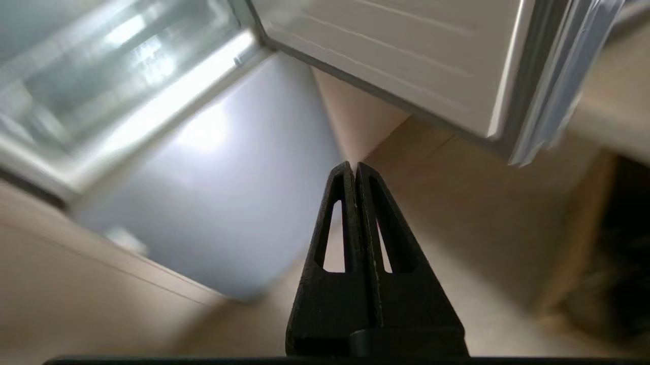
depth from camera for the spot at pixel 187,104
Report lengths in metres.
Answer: I'd say 0.702 m.
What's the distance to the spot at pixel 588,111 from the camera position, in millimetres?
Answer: Roughly 419 mm.
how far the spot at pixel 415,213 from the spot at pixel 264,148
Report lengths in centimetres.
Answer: Somewhere around 69.0 cm.
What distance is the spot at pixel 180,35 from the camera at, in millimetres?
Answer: The camera is 657 mm from the spot at pixel 180,35.
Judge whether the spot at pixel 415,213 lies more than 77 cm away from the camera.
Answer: Yes.
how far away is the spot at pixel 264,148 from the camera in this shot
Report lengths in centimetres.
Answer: It's about 89.0 cm away.
